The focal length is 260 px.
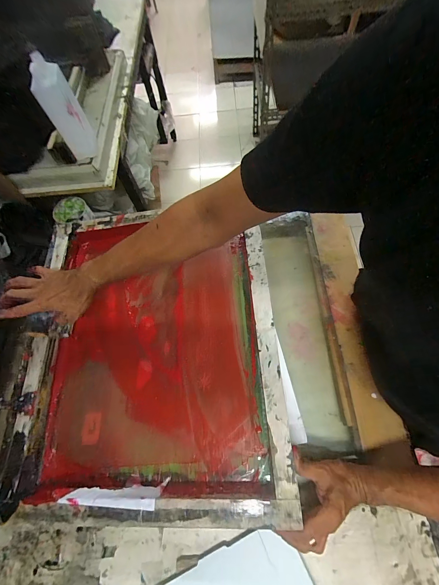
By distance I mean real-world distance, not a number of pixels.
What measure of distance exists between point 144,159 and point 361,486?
1226 millimetres

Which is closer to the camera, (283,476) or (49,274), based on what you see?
(283,476)

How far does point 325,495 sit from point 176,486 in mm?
217

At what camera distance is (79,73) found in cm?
85.6

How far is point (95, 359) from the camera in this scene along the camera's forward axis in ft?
1.657

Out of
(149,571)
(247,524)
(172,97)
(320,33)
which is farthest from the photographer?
(172,97)

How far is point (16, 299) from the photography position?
1.415 feet

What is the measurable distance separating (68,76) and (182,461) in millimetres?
1177

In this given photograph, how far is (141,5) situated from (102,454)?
1.690 metres

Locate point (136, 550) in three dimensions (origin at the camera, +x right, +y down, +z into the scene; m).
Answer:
(-0.128, 0.397, 0.398)

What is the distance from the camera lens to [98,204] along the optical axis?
112.5 cm

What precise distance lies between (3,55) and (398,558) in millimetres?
1121

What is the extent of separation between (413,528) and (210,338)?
41.8 cm

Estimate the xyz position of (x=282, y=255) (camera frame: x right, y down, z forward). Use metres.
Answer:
(0.151, -0.087, 0.619)

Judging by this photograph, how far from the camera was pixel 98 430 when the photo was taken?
0.445 metres

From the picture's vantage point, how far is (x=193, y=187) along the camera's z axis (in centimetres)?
191.1

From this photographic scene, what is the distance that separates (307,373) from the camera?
51.9 cm

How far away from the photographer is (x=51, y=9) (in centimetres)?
69.0

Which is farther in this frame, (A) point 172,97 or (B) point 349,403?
(A) point 172,97

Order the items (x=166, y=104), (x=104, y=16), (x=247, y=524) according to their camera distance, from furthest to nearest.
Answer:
(x=166, y=104) → (x=104, y=16) → (x=247, y=524)

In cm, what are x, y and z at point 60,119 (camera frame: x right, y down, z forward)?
(-40.2, -43.8, 65.6)

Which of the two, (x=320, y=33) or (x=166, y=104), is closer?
(x=320, y=33)

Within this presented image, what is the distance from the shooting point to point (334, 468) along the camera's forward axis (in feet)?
1.247
